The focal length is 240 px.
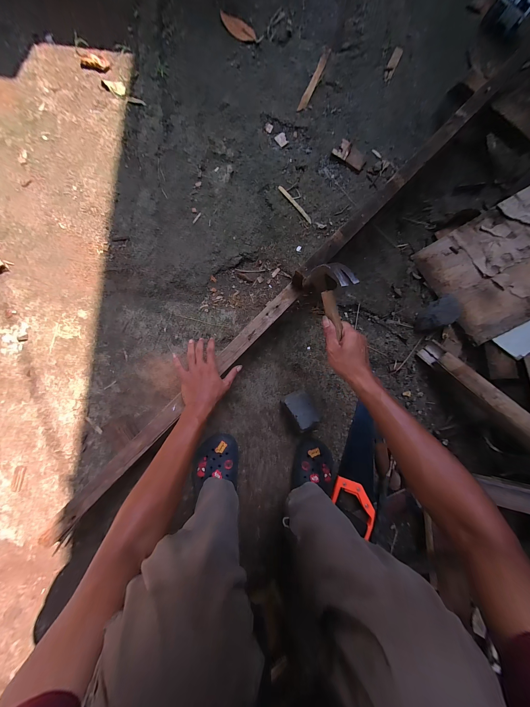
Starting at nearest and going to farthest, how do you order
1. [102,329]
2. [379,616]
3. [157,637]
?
[157,637]
[379,616]
[102,329]

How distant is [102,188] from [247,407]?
73.2 centimetres

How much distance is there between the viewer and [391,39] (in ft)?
2.646

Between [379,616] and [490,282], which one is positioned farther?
[490,282]

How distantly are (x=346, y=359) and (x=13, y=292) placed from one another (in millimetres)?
830

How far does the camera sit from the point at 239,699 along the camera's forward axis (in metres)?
0.155

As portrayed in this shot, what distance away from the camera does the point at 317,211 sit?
727 millimetres

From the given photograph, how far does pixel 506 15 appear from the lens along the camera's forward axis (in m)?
0.806

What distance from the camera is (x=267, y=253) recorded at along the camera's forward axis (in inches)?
28.12

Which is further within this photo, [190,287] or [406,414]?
[190,287]

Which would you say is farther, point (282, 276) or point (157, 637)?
point (282, 276)

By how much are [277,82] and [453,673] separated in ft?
4.069

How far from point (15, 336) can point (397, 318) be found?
3.459 ft

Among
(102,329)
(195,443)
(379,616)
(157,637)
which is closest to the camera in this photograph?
(157,637)

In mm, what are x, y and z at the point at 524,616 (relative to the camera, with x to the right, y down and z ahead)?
(225, 228, 204)

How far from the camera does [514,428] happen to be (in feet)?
1.868

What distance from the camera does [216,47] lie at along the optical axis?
29.12 inches

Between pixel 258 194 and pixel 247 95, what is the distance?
0.325 m

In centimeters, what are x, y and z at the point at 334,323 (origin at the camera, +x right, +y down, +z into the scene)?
(13.1, -5.6, 44.8)

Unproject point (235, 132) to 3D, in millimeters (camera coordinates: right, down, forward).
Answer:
(-90, -674, 721)

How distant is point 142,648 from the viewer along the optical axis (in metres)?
0.155

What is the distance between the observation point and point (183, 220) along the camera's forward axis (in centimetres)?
67.5

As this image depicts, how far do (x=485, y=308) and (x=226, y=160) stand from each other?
87.9 cm
